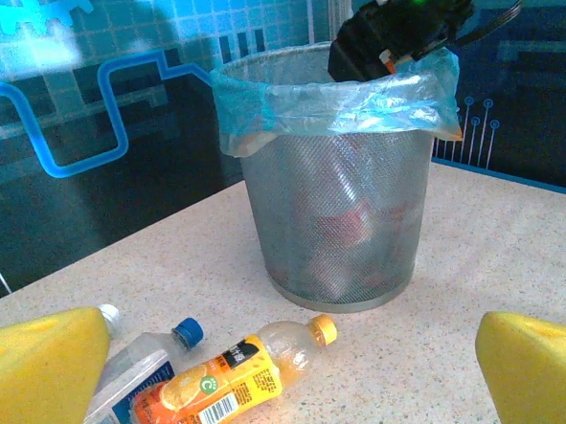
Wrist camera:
Input: Going 30 cm along the direction the fingers point: short of the blue-capped bottle near [148, 359] still?
Output: No.
Input: How far am I from the orange-labelled bottle near [229, 377], measured at the fingertips?
Output: 28.0 cm.
Input: Compute the lateral displacement of the blue-capped bottle near [148, 359] from the center of the fingertips.
Output: Left 14.1 cm.
